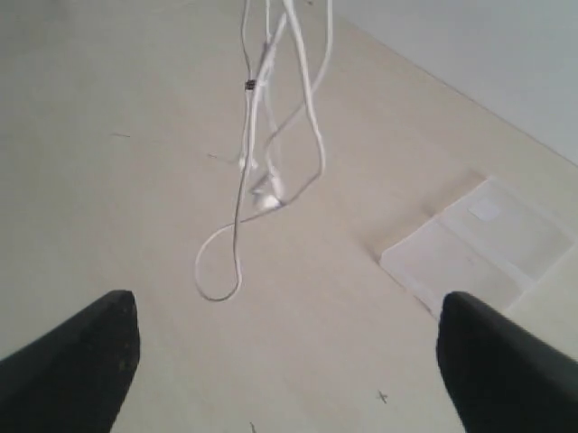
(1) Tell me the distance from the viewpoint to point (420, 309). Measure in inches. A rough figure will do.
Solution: Around 17 inches
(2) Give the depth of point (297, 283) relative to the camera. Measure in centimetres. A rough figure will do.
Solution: Around 43 centimetres
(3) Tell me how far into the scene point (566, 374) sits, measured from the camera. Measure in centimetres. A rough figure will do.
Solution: Around 8 centimetres
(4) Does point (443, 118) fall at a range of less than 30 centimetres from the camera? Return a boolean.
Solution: False
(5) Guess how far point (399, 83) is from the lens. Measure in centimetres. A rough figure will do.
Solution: Around 66 centimetres
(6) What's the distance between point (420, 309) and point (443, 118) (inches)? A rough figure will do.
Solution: Around 12 inches
